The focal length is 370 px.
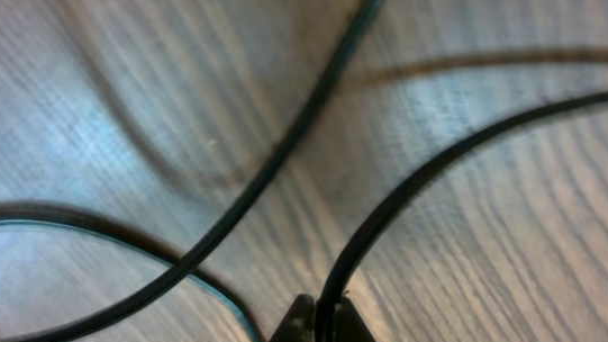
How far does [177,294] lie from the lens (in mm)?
145

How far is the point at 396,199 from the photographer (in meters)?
0.122

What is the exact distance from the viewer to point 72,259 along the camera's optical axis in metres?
0.141

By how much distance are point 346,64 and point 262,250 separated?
0.071 meters

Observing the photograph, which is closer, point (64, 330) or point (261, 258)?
point (261, 258)

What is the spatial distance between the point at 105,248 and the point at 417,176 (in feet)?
0.379

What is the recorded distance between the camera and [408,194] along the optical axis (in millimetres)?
121

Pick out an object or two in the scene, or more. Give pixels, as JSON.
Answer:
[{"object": "crossing strand", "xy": [286, 150]}]

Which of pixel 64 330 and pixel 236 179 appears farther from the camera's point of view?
pixel 64 330

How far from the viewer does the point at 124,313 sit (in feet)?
0.495

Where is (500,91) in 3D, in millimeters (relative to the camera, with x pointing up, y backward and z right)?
(24, -105, 58)

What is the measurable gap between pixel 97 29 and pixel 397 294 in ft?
0.435

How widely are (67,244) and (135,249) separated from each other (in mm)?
25

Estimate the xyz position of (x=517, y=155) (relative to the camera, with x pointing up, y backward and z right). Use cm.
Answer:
(0.5, -11.3, 6.9)

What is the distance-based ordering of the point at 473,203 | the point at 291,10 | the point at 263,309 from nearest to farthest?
the point at 291,10
the point at 473,203
the point at 263,309

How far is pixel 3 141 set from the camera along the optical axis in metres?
0.122

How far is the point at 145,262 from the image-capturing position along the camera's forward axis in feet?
0.457

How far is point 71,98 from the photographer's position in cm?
11.5
